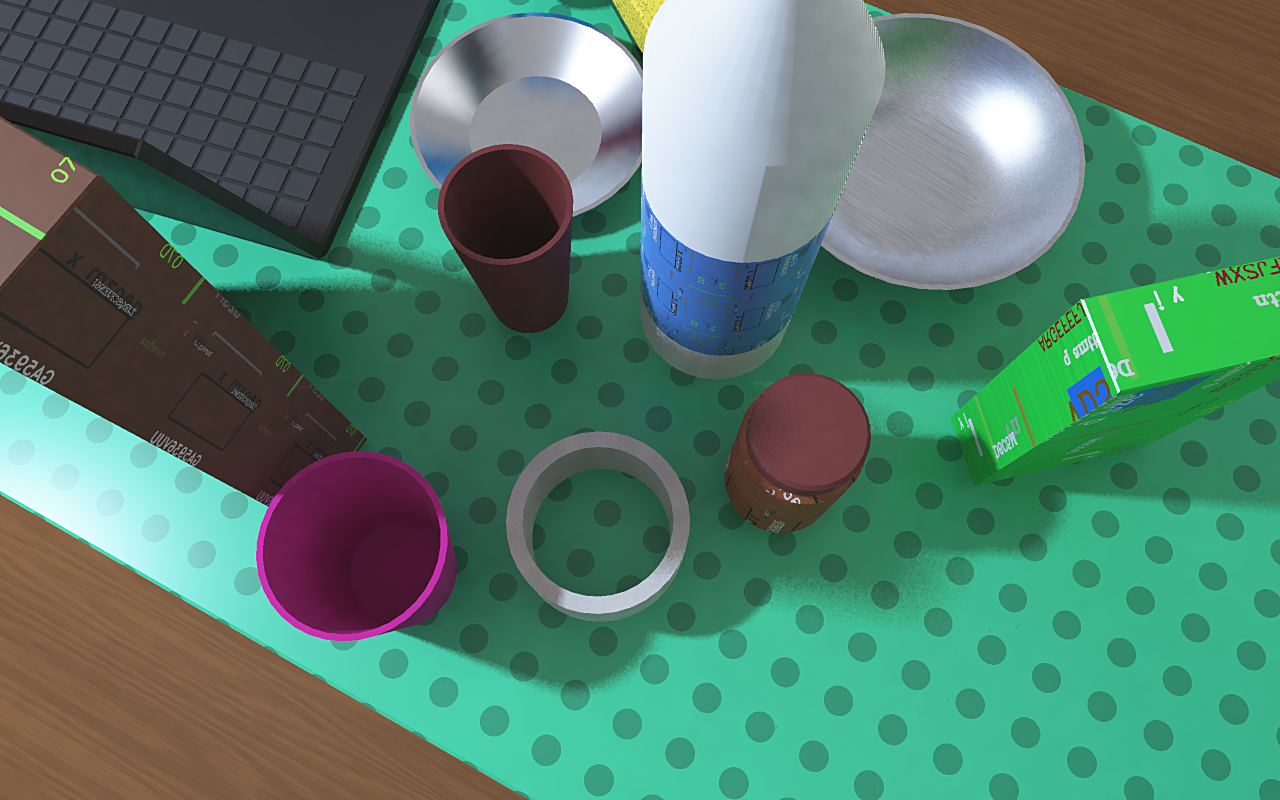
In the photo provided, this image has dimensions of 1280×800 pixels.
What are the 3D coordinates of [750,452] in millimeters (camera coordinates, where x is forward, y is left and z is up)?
(447, -51, -24)

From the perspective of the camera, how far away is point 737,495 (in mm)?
506

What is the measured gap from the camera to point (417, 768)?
135.7 centimetres

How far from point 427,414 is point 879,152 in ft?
1.05

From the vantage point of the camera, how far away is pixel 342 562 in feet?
1.68

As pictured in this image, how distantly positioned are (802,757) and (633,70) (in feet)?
1.34

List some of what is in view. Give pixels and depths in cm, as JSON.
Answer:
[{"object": "jar", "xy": [796, 452], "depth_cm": 43.7}]

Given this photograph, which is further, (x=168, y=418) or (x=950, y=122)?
(x=950, y=122)

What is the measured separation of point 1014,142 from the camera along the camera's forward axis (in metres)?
0.59

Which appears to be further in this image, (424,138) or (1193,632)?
(424,138)

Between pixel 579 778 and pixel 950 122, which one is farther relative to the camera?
pixel 950 122

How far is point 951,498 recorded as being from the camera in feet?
1.77

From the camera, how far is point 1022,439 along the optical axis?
469 millimetres

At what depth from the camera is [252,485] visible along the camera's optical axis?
45.2 cm

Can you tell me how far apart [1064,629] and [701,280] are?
0.916 feet

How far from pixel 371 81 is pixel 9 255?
14.73 inches

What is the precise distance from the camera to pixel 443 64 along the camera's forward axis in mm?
597

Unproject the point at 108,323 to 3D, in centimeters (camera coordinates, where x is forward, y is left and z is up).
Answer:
(30.8, 17.0, 2.4)
